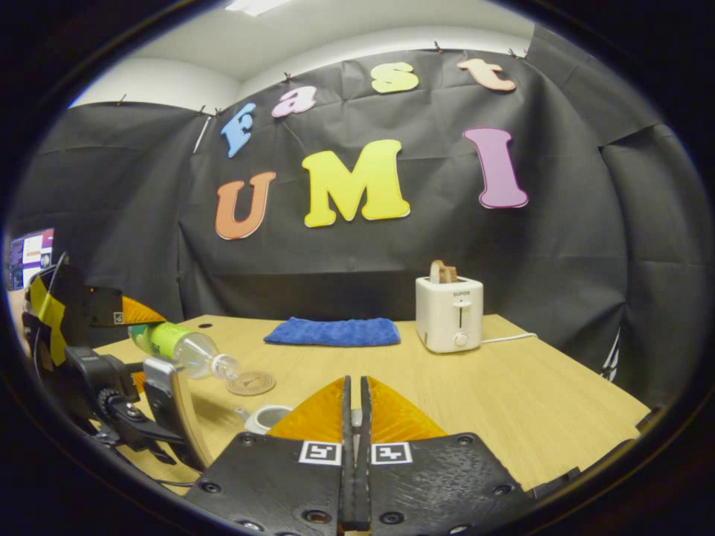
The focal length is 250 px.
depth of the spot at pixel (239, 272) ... 0.821 m
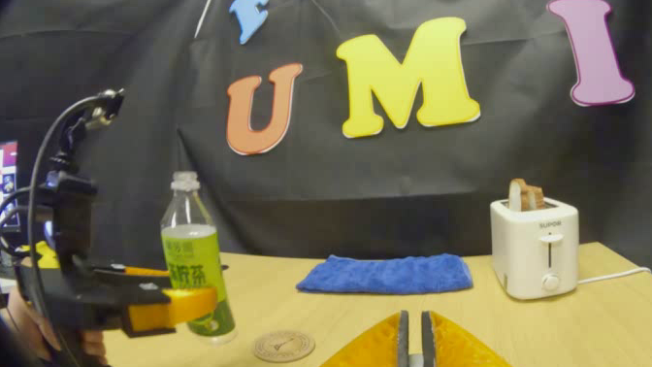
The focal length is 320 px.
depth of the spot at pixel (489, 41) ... 0.564 m
